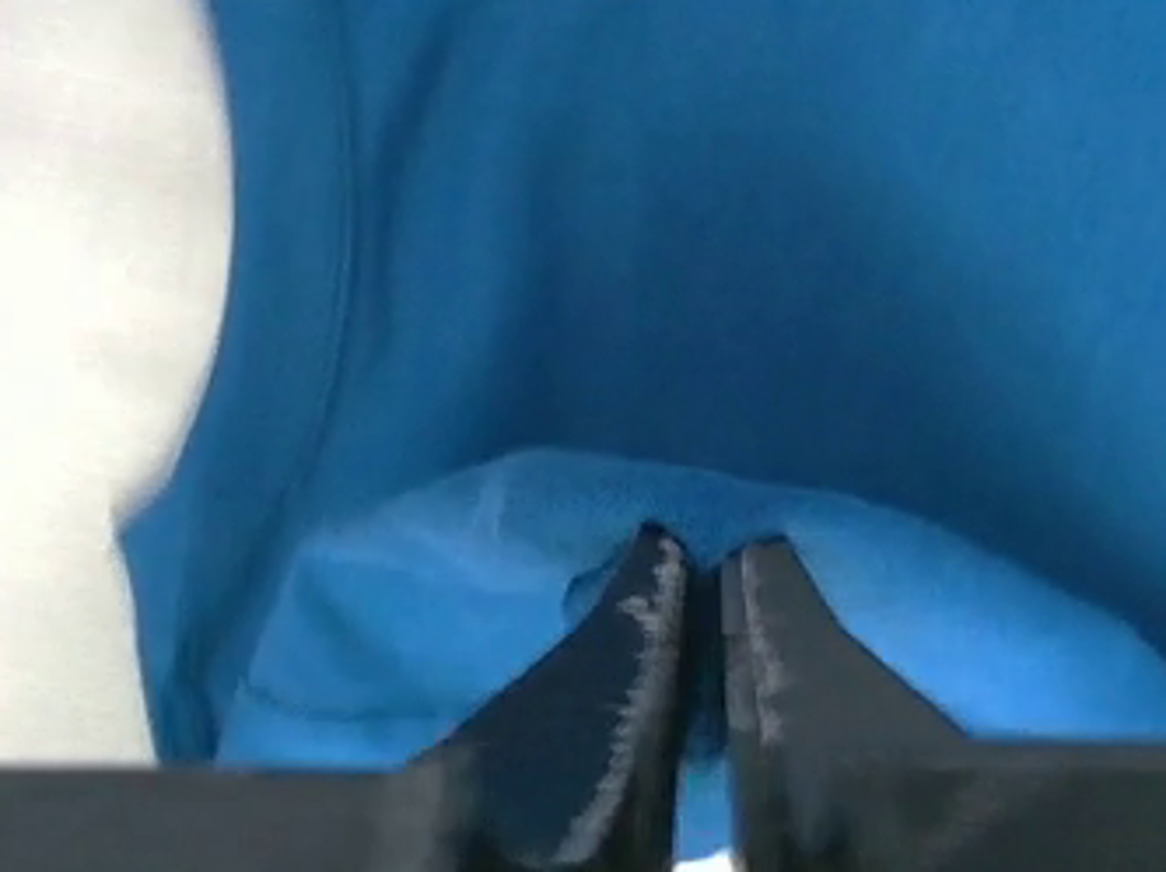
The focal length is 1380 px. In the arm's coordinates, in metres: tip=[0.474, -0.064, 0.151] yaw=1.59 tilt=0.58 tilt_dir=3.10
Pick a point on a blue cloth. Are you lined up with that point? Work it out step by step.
Blue cloth: at (1143, 54)
Spot straight below the gripper: (693, 256)
Error right in the image ≈ 0.086 m
Error up in the image ≈ 0.040 m
Image right, in the arm's axes = (cos(yaw), sin(yaw)) = (cos(1.59), sin(1.59)) = (-0.019, 1.000)
Image up, in the arm's axes = (-sin(yaw), cos(yaw)) = (-1.000, -0.019)
Move = error right * image right + error up * image up = 0.086 * (-0.019, 1.000) + 0.040 * (-1.000, -0.019) = (-0.042, 0.085) m
Target = tip + move = (0.474, -0.064) + (-0.042, 0.085) = (0.432, 0.021) m
Length of the move = sqrt((-0.042)^2 + 0.085^2) = 0.095 m
Lined up (within 0.02 m)? 0.095 >= 0.02, so no
